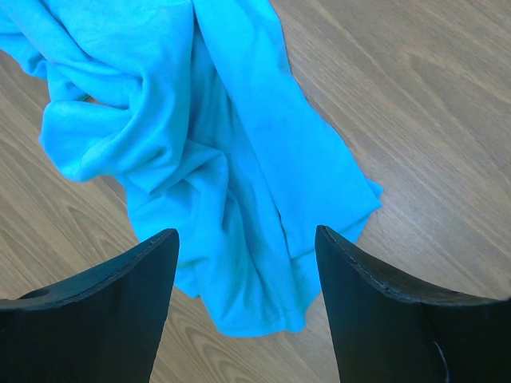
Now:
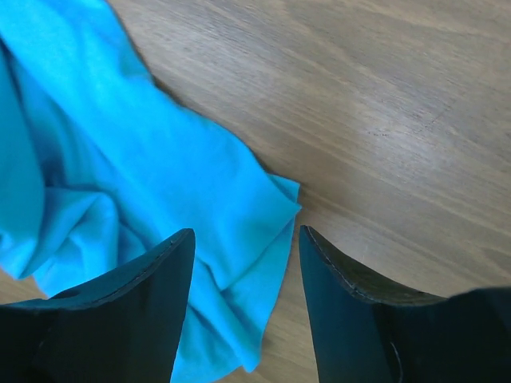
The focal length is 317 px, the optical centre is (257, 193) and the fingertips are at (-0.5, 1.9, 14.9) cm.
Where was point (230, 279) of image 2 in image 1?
[301, 251]
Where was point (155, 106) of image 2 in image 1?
[292, 99]
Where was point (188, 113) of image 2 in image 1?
[313, 112]
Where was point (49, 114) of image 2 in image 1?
[206, 80]
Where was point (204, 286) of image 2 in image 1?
[279, 251]
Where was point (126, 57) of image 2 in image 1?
[283, 59]
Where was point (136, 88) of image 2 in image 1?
[284, 81]
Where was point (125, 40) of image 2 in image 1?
[284, 48]
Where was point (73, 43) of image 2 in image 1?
[250, 36]
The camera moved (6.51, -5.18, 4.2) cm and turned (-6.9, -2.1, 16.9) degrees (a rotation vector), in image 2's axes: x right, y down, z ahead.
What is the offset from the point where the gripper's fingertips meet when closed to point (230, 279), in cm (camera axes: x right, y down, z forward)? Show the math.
Match in image 1: (301, 251)
Lens distortion: small
Corrected for the turn = (301, 251) rotated by (6.9, 2.1, -16.9) degrees = (322, 196)
Parallax in x = 322 - 230 = 92 px
Pixels from centre = 322 - 257 = 65 px
Depth = (focal length · move right - pixels from centre · move ahead) / parallax = (317 · 6.51 - 65 · 4.2) / 92 = (2063.67 - 273) / 92 = 1790.67 / 92 = 19.5 cm
Right of the camera = (x - centre x) · depth / focal length = (230 - 257) · 19.5 / 317 = -1.7 cm
Down from the camera = (y - centre y) · depth / focal length = (279 - 193) · 19.5 / 317 = 5.3 cm
Offset = (right, down, depth) - fingertips = (-1.7, 5.3, 19.5) - (-0.5, 1.9, 14.9) = (-1.2, 3.4, 4.6) cm
Is that point where the fingertips would close? no
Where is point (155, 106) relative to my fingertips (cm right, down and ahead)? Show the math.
Match in image 1: (292, 99)
Lens distortion: small
Corrected for the turn = (292, 99) rotated by (6.9, 2.1, -16.9) degrees = (269, 48)
Parallax in x = 269 - 155 = 114 px
Pixels from centre = 269 - 257 = 12 px
Depth = (focal length · move right - pixels from centre · move ahead) / parallax = (317 · 6.51 - 12 · 4.2) / 114 = (2063.67 - 50.4) / 114 = 2013.27 / 114 = 17.7 cm
Right of the camera = (x - centre x) · depth / focal length = (155 - 257) · 17.7 / 317 = -5.7 cm
Down from the camera = (y - centre y) · depth / focal length = (106 - 193) · 17.7 / 317 = -4.9 cm
Offset = (right, down, depth) - fingertips = (-5.7, -4.9, 17.7) - (-0.5, 1.9, 14.9) = (-5.2, -6.8, 2.8) cm
Is that point where the fingertips would close? no
